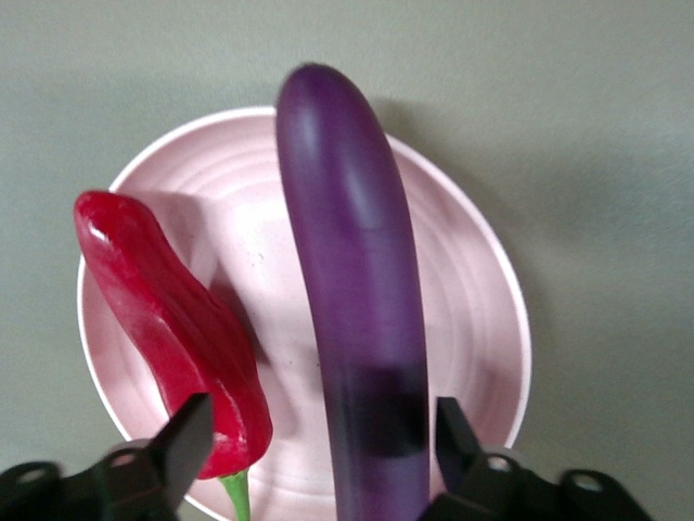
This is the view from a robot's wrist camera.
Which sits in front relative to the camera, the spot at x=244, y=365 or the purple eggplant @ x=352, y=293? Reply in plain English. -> Measured from the camera, the closer of the spot at x=244, y=365 and the purple eggplant @ x=352, y=293 is the purple eggplant @ x=352, y=293.
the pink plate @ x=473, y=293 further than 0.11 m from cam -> Yes.
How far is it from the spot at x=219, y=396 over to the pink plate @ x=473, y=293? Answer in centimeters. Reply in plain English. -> Measured point to point, the spot at x=219, y=396 and the pink plate @ x=473, y=293 are 11.0 cm apart.
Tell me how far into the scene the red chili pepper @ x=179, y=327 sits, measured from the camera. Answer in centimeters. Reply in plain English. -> From where the picture was taken, the red chili pepper @ x=179, y=327 is about 16.5 cm away.
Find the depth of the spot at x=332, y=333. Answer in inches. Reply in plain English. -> From the lens, the spot at x=332, y=333 is about 5.3 in away.
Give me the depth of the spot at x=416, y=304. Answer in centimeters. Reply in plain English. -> The depth of the spot at x=416, y=304 is 13.5 cm.
